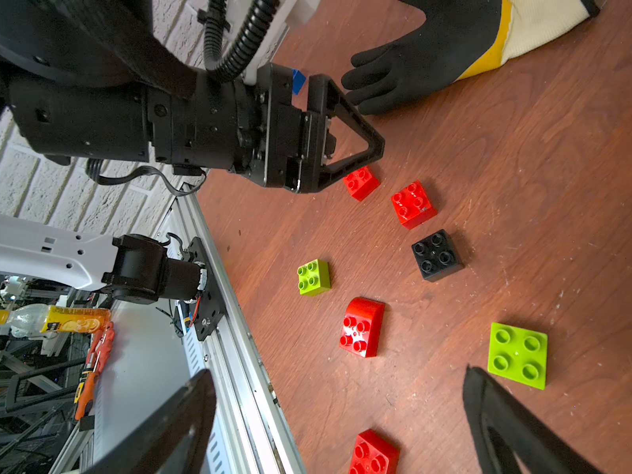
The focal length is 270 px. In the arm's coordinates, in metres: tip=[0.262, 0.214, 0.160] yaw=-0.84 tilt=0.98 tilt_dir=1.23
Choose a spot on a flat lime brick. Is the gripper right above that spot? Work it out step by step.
Flat lime brick: at (518, 355)
Spot straight below the gripper: (455, 360)
Error right in the picture ≈ 0.045 m
Error up in the picture ≈ 0.005 m
Picture right, in the arm's axes = (cos(yaw), sin(yaw)) = (cos(-0.84), sin(-0.84)) = (0.667, -0.745)
Picture up, in the arm's axes = (-sin(yaw), cos(yaw)) = (0.745, 0.667)
Move = error right * picture right + error up * picture up = 0.045 * (0.667, -0.745) + 0.005 * (0.745, 0.667) = (0.034, -0.030) m
Goal = tip + move = (0.262, 0.214) + (0.034, -0.030) = (0.296, 0.184) m
Length of the move = sqrt(0.034^2 + (-0.030)^2) = 0.045 m
Lined up (within 0.02 m)? 0.045 >= 0.02, so no
